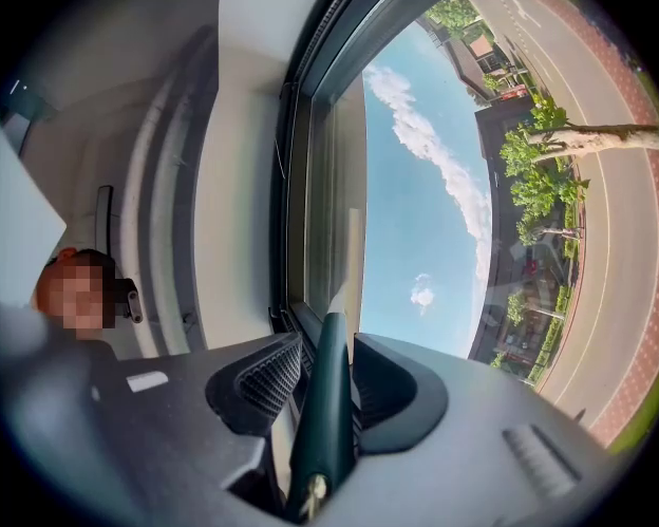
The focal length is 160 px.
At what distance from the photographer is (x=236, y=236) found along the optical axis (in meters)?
0.470

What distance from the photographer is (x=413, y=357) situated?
6.1cm

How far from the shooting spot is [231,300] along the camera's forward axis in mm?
489

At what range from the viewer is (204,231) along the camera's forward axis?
1.394 feet

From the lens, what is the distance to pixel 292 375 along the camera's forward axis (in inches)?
3.46

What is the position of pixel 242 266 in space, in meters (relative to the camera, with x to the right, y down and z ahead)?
(-0.287, 0.012, 0.493)

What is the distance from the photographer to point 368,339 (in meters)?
0.085

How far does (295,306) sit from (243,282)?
0.199 m

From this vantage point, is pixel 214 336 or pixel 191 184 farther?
pixel 214 336

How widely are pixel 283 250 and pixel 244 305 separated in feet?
0.848

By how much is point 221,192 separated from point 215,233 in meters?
0.133

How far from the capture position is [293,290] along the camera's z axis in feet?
1.571

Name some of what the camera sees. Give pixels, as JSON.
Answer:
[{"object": "dark green handle", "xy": [331, 398]}]

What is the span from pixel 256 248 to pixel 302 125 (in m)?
0.421

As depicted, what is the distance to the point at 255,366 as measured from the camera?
0.059 meters

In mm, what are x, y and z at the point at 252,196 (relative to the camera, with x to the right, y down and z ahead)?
(-252, -217, 474)
